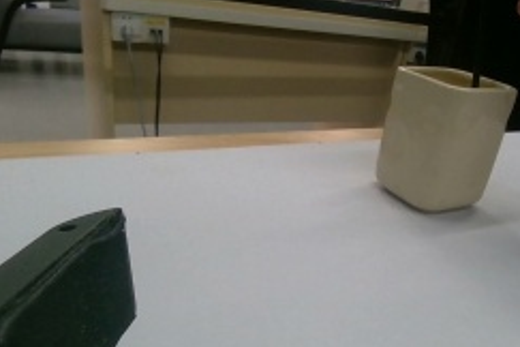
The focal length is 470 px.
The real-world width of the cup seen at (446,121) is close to 10cm.
